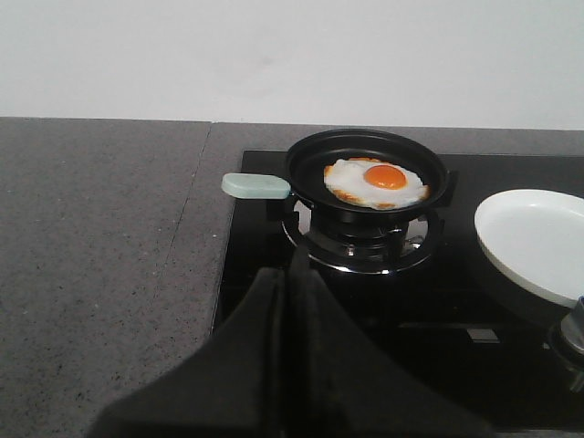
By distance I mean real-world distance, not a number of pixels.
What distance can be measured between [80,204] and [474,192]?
19.25 inches

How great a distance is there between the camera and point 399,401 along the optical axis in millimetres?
59

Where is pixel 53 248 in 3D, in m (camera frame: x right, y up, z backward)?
(-0.252, -0.051, -0.479)

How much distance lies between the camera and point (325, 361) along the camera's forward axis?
0.230ft

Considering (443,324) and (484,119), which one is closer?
(443,324)

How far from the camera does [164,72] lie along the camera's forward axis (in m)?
0.692

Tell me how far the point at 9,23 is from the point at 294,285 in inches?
28.44

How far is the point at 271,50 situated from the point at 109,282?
0.411m

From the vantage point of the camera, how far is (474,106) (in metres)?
0.736

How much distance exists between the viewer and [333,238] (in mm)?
474

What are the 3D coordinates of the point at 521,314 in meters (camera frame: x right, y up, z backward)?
(0.209, -0.104, -0.414)

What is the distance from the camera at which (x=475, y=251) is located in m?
0.486

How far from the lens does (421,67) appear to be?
695 millimetres

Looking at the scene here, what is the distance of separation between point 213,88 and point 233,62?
0.180 feet

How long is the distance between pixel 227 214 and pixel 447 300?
260 mm

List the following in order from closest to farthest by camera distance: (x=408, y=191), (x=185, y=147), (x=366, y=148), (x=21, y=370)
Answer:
(x=21, y=370), (x=408, y=191), (x=366, y=148), (x=185, y=147)

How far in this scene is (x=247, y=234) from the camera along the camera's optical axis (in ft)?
1.642

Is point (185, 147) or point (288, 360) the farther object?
point (185, 147)

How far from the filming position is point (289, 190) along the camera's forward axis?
0.399 m

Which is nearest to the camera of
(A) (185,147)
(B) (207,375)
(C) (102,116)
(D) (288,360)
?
(B) (207,375)

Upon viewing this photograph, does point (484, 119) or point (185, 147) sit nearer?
point (185, 147)

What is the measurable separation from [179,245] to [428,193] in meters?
0.266

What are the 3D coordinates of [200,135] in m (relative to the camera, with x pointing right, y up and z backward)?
(-0.143, 0.101, -0.699)
